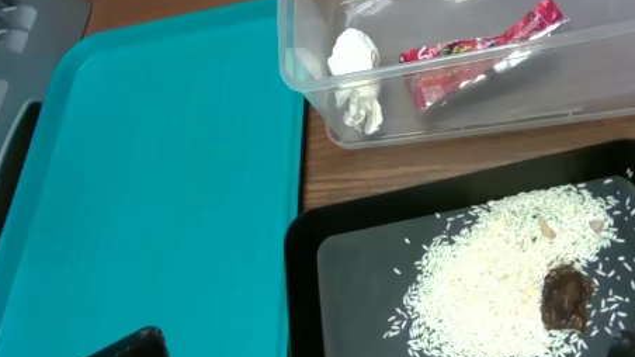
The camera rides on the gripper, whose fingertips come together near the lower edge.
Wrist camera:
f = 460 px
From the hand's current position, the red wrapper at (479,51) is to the right.
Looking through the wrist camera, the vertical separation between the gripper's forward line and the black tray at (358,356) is 17.6 cm down.
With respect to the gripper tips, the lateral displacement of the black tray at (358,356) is 1.9 cm left.
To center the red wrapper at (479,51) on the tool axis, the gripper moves 5.8 cm right and 3.0 cm up.
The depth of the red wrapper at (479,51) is 28.3 cm.
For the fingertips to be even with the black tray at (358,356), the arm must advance 17.6 cm.
